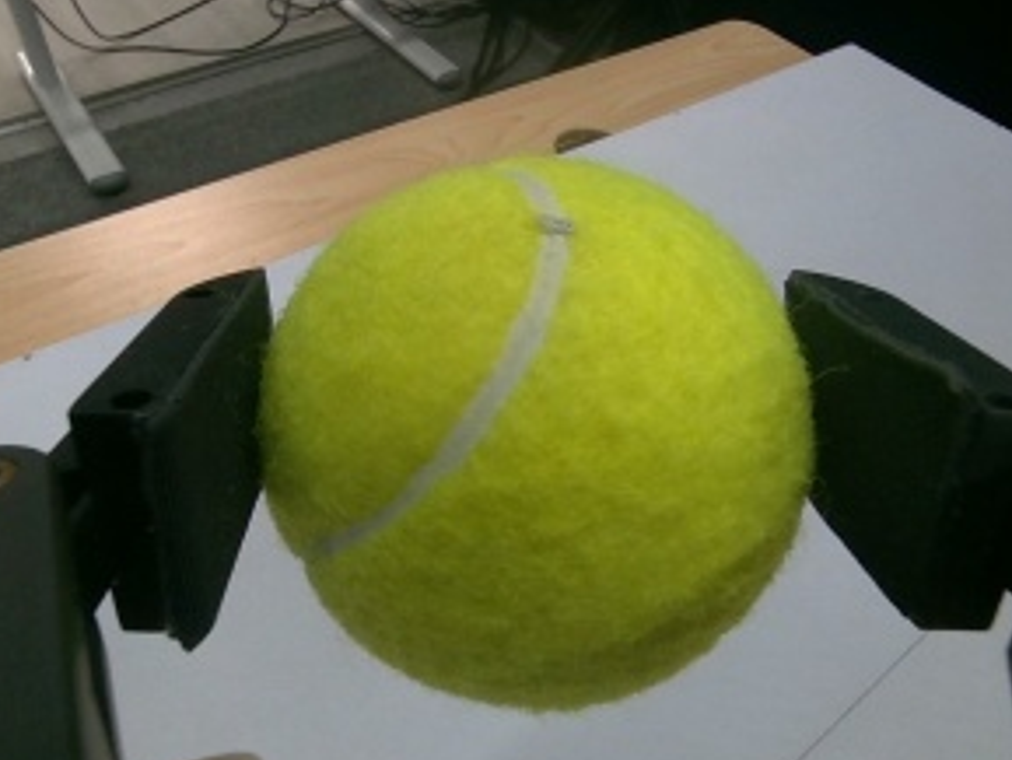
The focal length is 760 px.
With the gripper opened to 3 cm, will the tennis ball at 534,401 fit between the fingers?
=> no
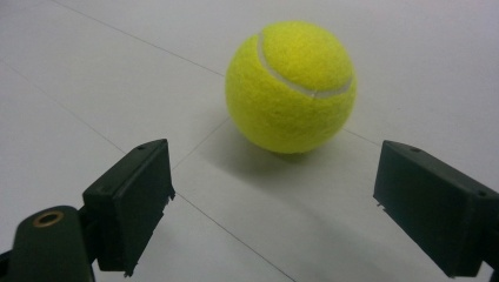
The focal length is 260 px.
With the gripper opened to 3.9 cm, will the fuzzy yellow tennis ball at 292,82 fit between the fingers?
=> no
